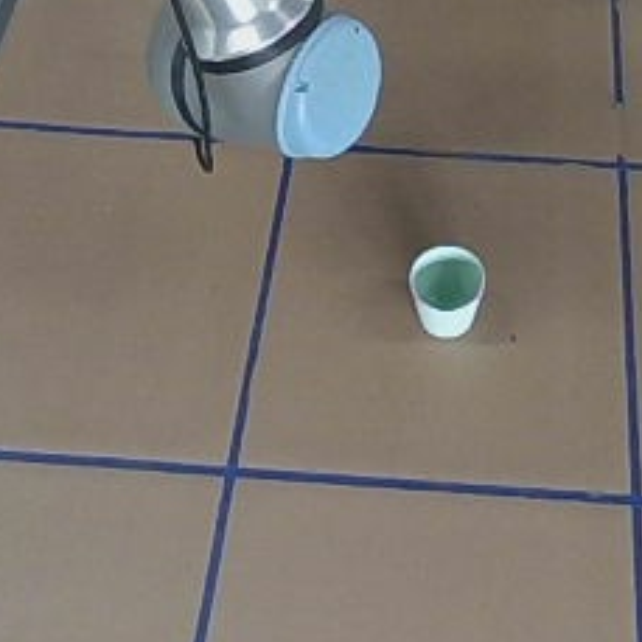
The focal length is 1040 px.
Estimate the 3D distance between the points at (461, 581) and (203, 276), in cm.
43.0
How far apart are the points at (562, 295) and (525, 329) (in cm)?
5.8
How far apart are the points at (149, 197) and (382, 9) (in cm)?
40.4
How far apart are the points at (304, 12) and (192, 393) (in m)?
0.47
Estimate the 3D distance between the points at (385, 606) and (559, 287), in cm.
38.1
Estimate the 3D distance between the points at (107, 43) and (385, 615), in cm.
79.8
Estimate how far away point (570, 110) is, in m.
1.29
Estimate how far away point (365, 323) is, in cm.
111.5
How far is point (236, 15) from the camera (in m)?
0.78
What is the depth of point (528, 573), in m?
0.97
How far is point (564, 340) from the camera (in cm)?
110.4
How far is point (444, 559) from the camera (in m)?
0.97
